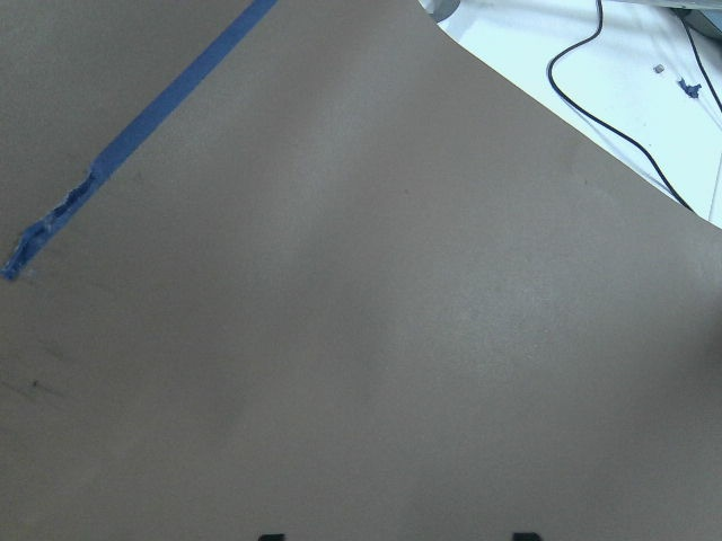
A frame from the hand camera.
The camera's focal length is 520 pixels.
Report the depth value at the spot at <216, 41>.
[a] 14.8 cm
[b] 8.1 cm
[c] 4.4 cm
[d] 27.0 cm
d
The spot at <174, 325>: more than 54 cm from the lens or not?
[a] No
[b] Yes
a
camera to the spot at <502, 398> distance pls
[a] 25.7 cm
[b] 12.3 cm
a
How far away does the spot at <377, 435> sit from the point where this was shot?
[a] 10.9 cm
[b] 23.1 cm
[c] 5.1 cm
b
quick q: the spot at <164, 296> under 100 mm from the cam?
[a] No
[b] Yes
a
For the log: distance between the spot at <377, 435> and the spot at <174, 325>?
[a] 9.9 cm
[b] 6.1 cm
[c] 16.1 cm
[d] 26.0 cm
a
